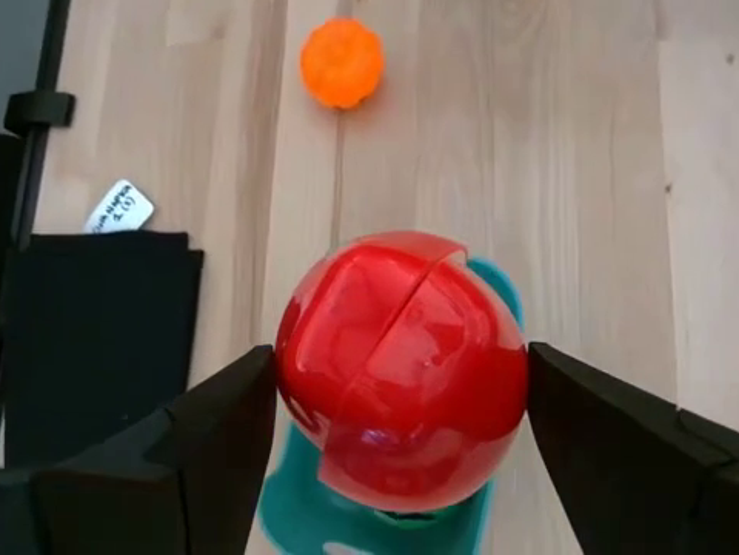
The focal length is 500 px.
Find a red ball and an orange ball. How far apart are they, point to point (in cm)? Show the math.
Red ball: pixel (402, 353), depth ~ 7.9 cm
Orange ball: pixel (341, 51), depth ~ 28.9 cm
Gap in the image plane ~ 14.4 cm
Depth gap = 28.9 - 7.9 = 21.0 cm
Straight-line distance = sqrt(gap in the image plane**2 + depth gap**2) = sqrt(14.4**2 + 21.0**2) = 25.5 cm
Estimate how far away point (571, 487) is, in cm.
8.6
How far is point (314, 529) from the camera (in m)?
0.24
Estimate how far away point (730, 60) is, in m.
0.28
